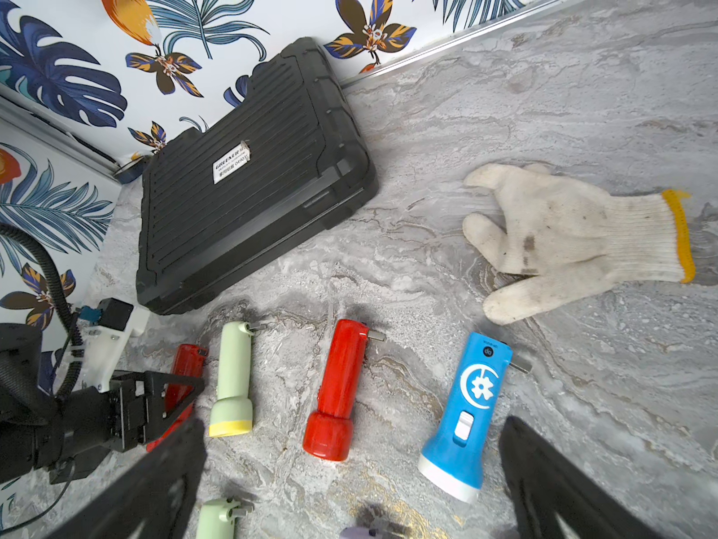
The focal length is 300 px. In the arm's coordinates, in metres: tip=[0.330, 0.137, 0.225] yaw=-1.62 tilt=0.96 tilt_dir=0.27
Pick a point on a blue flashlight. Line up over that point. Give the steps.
Blue flashlight: pixel (467, 409)
Going straight down, the gripper lands at: (446, 423)
Error right in the image ~ 0.018 m
Error up in the image ~ 0.009 m
Image right, in the arm's axes = (cos(yaw), sin(yaw)) = (cos(-1.62), sin(-1.62)) = (-0.049, -0.999)
Image up, in the arm's axes = (-sin(yaw), cos(yaw)) = (0.999, -0.049)
Move = error right * image right + error up * image up = 0.018 * (-0.049, -0.999) + 0.009 * (0.999, -0.049) = (0.008, -0.018) m
New position = tip + move = (0.330, 0.137) + (0.008, -0.018) = (0.338, 0.119) m
Length of the move = sqrt(0.008**2 + (-0.018)**2) = 0.01970 m
Lined up to begin with (within 0.02 m)? 0.01970 < 0.02, so yes
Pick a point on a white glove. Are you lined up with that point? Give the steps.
White glove: pixel (575, 239)
Going straight down, the gripper lands at: (446, 423)
Error right in the image ~ 0.125 m
Error up in the image ~ 0.138 m
Image right, in the arm's axes = (cos(yaw), sin(yaw)) = (cos(-1.62), sin(-1.62)) = (-0.049, -0.999)
Image up, in the arm's axes = (-sin(yaw), cos(yaw)) = (0.999, -0.049)
Move = error right * image right + error up * image up = 0.125 * (-0.049, -0.999) + 0.138 * (0.999, -0.049) = (0.132, -0.132) m
New position = tip + move = (0.330, 0.137) + (0.132, -0.132) = (0.462, 0.005) m
Length of the move = sqrt(0.132**2 + (-0.132)**2) = 0.187 m
Lined up (within 0.02 m)? 0.187 >= 0.02, so no
